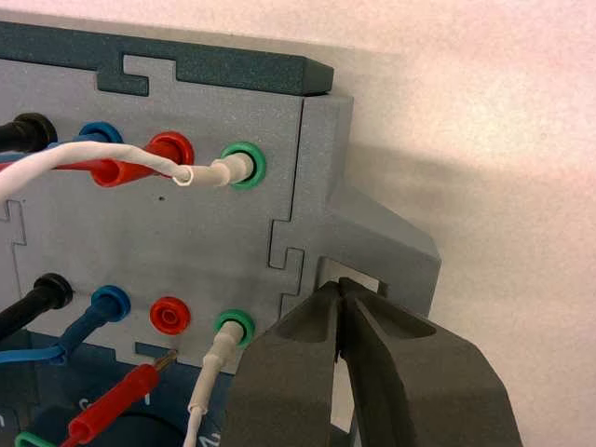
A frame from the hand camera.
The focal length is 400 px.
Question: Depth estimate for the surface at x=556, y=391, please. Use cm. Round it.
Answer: Approximately 22 centimetres.

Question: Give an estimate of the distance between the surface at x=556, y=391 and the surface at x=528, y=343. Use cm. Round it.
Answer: Approximately 3 centimetres.

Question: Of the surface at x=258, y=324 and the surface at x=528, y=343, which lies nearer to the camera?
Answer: The surface at x=258, y=324.

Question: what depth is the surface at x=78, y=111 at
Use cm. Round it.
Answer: Approximately 12 centimetres.

